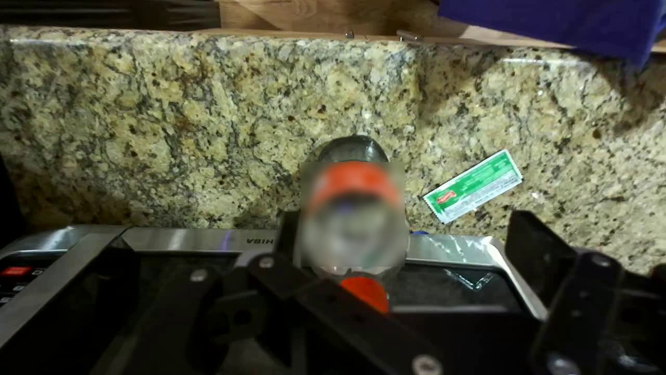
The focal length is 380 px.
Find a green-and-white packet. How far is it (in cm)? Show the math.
Position in the image: (473, 186)
Opposite edges: (433, 212), (515, 164)
Apparent span = sqrt((515 - 433)^2 + (212 - 164)^2) = 95 px
True span: about 9.6 cm
Depth = focal length * true span / apparent span = 380 * 9.6 / 95 = 38.4 cm
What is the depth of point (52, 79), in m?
0.366
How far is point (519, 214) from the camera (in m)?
0.153
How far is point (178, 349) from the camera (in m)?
0.082
